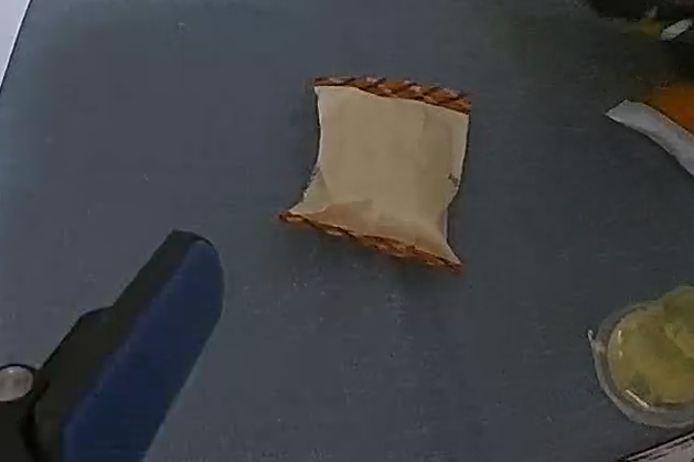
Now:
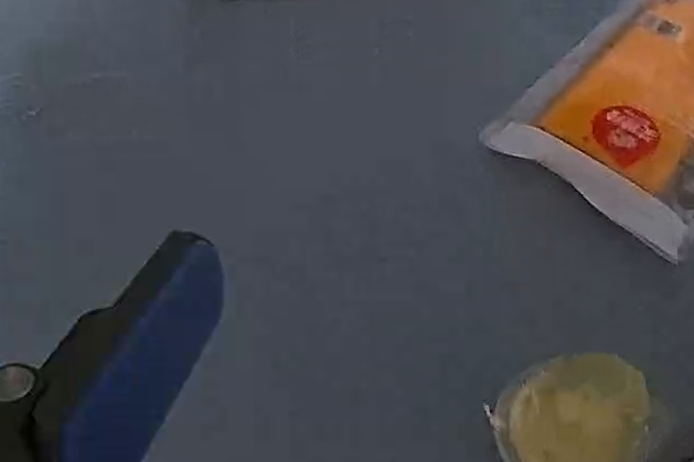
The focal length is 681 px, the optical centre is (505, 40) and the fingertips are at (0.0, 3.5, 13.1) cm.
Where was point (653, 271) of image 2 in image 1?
out of view
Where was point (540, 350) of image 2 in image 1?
[640, 290]
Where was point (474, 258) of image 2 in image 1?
[589, 205]
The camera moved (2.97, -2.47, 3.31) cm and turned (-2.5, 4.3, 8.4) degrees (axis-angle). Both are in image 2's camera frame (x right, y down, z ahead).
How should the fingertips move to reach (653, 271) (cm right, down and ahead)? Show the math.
Same point in image 1: out of view, so can't triangulate
Estimated depth ≈ 21.9 cm
Right of the camera ≈ 5.1 cm
Down from the camera ≈ 7.9 cm
Offset = (right, down, depth) - fingertips = (5.1, 7.9, 21.9) - (0.0, 3.5, 13.1) = (5.1, 4.4, 8.8) cm
Between the fingers? no
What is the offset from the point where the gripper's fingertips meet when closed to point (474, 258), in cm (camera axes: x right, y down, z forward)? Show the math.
Same point in image 1: (589, 205)
Lens distortion: small
Without the rotation = (589, 205) rotated by (2.5, -4.3, -8.4) degrees = (558, 163)
Parallax in y = 163 - 258 = -95 px
Pixels from centre = 163 - 40 = 123 px
Depth = (focal length · move down - pixels from centre · move ahead) / parallax = (681 · (-2.47) - 123 · 3.31) / (-95) = (-1682.07 - 407.13) / (-95) = -2089.2 / (-95) = 22.0 cm
Right of the camera ≈ -1.0 cm
Down from the camera ≈ 7.3 cm
Offset = (right, down, depth) - fingertips = (-1.0, 7.3, 22.0) - (0.0, 3.5, 13.1) = (-1.0, 3.8, 8.9) cm
Between the fingers? no
